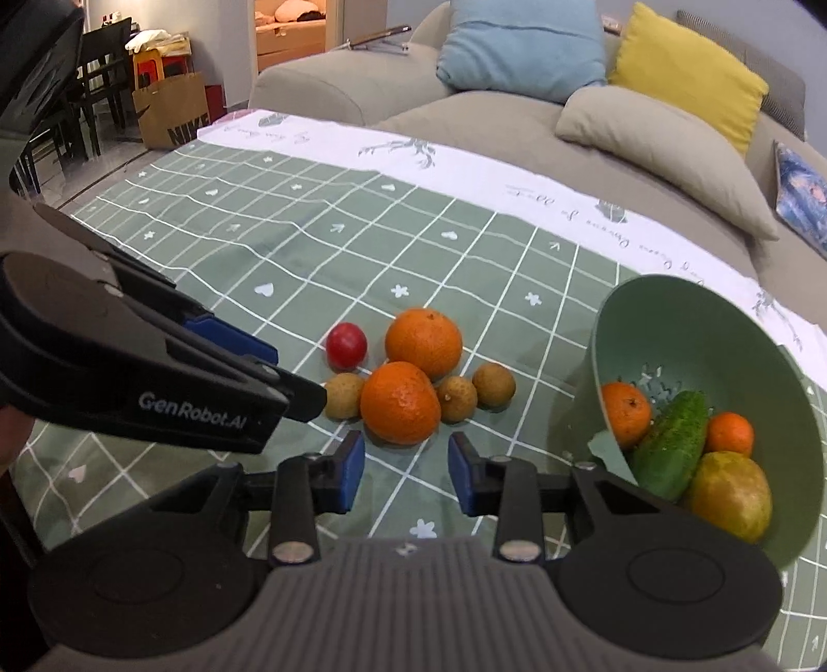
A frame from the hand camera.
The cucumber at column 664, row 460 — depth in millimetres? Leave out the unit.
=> 150
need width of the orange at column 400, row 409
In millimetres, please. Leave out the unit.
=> 40
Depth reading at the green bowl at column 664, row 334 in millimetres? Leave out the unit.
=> 233
